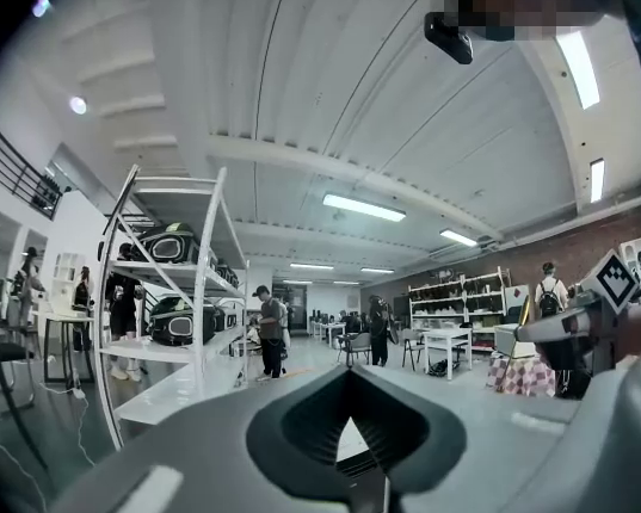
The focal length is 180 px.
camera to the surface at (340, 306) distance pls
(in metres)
I'd say 5.43 m.
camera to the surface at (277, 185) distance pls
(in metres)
I'd say 2.45 m.
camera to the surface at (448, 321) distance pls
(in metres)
I'd say 3.82 m.
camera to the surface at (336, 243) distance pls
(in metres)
I'd say 4.11 m.
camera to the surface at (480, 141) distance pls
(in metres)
I'd say 1.33 m.
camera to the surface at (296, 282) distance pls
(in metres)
I'd say 5.84 m.
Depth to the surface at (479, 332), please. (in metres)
The depth is 2.98 m.
